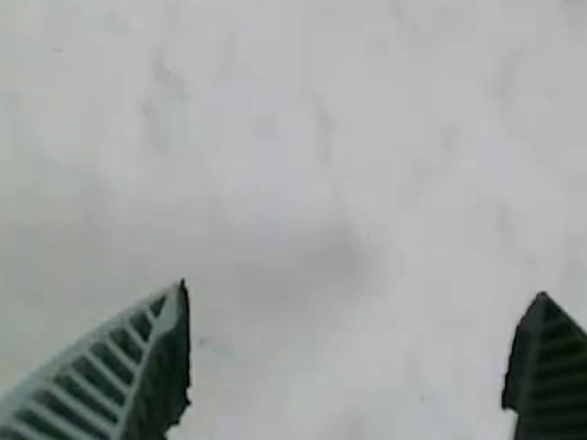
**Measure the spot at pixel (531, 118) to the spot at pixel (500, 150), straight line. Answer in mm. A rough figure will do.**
About 9 millimeters.

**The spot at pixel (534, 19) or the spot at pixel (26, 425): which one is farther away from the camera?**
It's the spot at pixel (534, 19).

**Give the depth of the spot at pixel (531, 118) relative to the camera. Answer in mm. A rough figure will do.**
161 millimeters.

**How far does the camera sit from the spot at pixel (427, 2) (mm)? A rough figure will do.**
About 164 millimeters from the camera.

